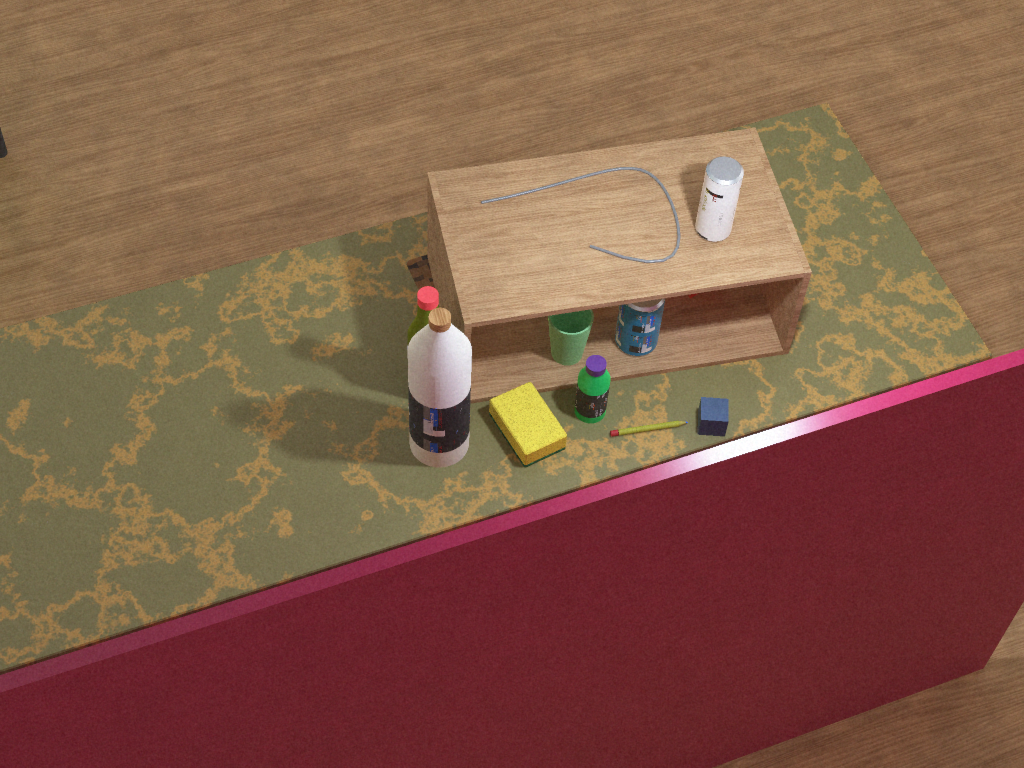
The distance between the camera and the sponge at <527, 424> comes out to 2.58 m.
From where the picture was taken, the pen at <646, 428> is about 2.62 m away.
The range from the camera to the bottle at <592, 390> is 2.56 m.
The 3D distance between the bottle at <592, 390> and the sponge at <527, 424> comes to 0.11 m.
Relative to the camera, the cup at <569, 335> sits at a depth of 2.59 m.
The distance between the camera and the spot at pixel <727, 90> comes out to 3.86 m.
